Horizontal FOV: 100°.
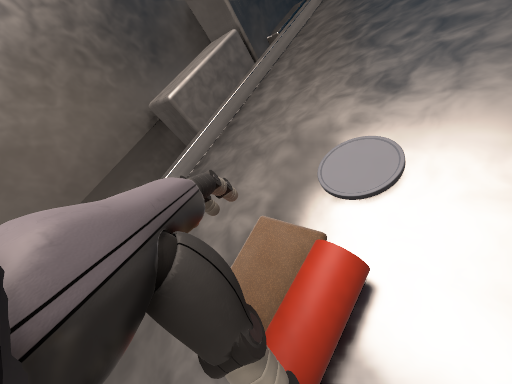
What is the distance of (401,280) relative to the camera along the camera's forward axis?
0.717ft

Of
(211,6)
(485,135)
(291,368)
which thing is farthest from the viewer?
(211,6)

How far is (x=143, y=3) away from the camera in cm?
110.2

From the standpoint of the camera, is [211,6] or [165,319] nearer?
[165,319]

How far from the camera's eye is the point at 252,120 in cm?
62.5

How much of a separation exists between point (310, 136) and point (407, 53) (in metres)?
0.257

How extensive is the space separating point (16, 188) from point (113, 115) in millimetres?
487

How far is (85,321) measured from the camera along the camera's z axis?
4.2 centimetres

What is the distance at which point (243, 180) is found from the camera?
1.535 feet

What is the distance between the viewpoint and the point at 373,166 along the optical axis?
1.012ft

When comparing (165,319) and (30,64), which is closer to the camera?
(165,319)

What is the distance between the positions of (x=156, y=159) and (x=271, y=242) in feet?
3.939

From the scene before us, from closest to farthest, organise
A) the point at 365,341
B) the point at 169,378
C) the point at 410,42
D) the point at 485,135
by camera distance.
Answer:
the point at 365,341
the point at 485,135
the point at 169,378
the point at 410,42

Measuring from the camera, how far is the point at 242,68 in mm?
1188

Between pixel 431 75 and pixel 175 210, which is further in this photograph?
pixel 431 75

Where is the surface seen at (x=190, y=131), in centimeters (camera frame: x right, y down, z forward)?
(-32.6, -30.1, 107.6)

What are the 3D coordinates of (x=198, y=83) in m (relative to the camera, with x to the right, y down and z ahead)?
(-0.270, -0.509, 1.014)

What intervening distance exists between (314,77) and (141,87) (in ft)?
3.191

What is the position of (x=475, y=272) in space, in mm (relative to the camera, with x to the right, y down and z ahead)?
(197, 72, 194)

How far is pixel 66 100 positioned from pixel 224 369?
126.8 cm

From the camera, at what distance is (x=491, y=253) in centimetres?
19.6

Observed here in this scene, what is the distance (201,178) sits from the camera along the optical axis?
146 mm

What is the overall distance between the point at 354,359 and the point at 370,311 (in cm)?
4.6
